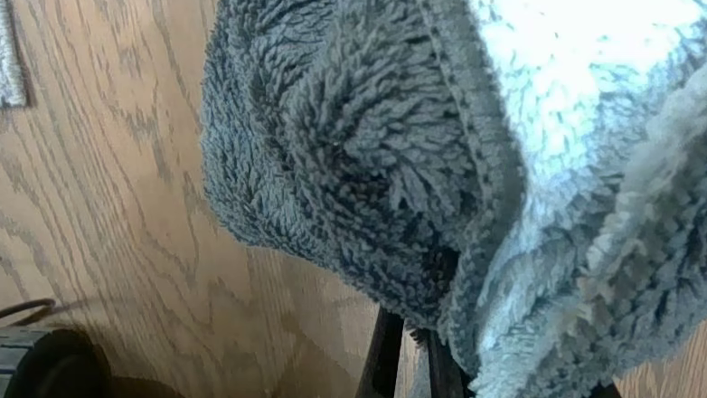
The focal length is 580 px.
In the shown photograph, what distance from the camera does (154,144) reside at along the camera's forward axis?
0.48m

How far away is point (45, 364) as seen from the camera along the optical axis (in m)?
0.48

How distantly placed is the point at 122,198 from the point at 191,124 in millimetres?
91

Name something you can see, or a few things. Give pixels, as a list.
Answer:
- cloth (418, 125)

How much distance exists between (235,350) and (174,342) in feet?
0.18

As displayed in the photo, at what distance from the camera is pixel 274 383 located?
55.1 centimetres

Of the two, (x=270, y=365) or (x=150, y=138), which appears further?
(x=270, y=365)

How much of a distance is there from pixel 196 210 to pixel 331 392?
21.0cm

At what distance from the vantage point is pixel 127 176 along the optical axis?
49.6cm

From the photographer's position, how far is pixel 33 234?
52.3cm

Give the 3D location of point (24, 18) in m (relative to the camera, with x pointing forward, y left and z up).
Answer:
(0.462, 0.241, 0.132)

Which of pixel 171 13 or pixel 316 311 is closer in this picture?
pixel 171 13

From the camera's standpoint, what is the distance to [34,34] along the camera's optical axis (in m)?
0.47

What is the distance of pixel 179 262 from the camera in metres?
0.52

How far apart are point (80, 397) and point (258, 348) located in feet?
0.50

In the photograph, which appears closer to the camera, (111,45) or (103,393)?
(111,45)

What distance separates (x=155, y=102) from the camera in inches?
18.64

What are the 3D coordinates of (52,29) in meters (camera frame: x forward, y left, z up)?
(0.463, 0.222, 0.124)
